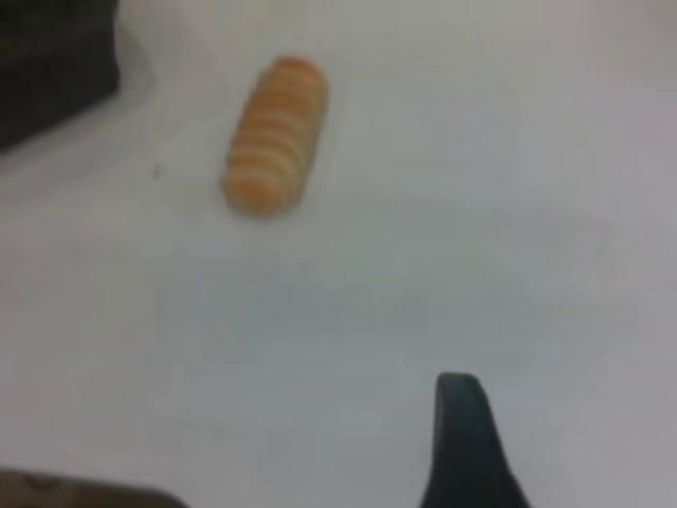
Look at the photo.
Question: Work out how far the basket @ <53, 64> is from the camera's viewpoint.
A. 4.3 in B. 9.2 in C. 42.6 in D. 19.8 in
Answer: D

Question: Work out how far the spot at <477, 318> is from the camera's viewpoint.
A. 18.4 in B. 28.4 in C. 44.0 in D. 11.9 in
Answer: A

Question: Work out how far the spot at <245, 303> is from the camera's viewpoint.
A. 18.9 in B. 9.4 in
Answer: A

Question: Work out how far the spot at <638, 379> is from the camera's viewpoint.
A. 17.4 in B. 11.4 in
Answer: A

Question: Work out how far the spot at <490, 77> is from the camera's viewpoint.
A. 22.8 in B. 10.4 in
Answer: A

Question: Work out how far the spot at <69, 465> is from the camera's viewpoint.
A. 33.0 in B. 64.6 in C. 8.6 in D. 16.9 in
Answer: D

